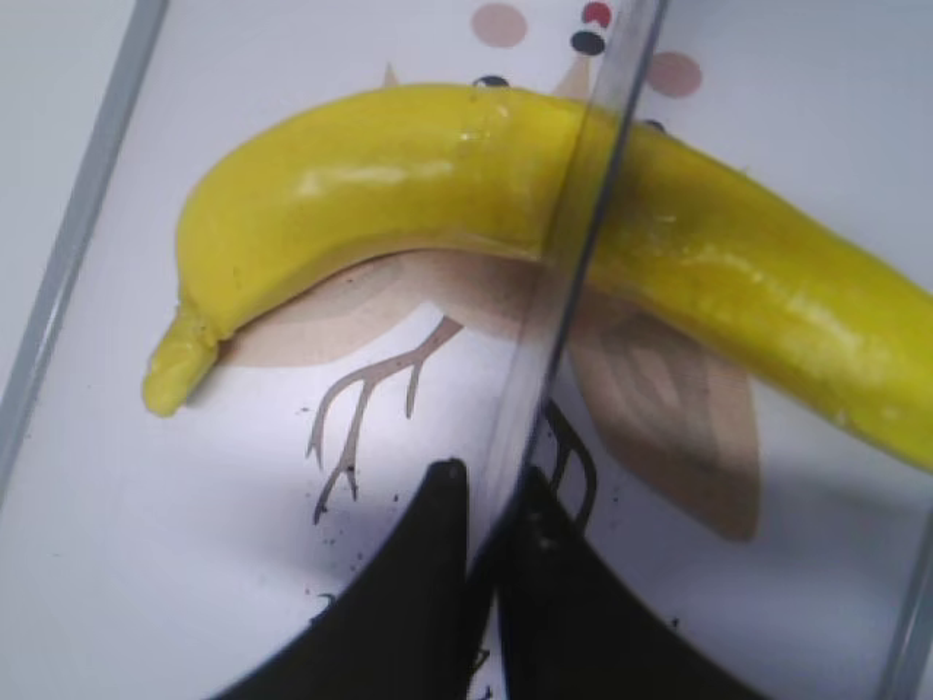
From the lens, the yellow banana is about 0.124 meters away.
